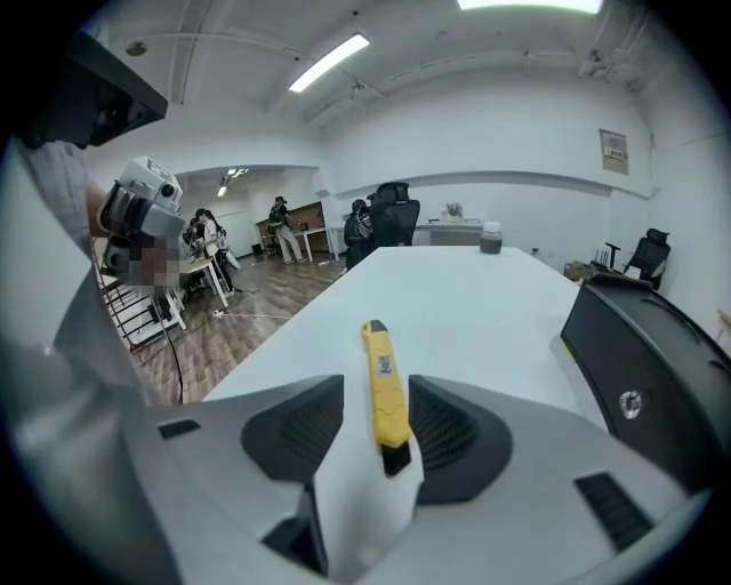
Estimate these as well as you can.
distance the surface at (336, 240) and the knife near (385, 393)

Approximately 4.10 metres.

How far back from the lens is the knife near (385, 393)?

It's roughly 0.13 metres from the lens.

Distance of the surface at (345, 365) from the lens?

I'd estimate 0.19 metres.

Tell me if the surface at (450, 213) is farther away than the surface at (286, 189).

nope

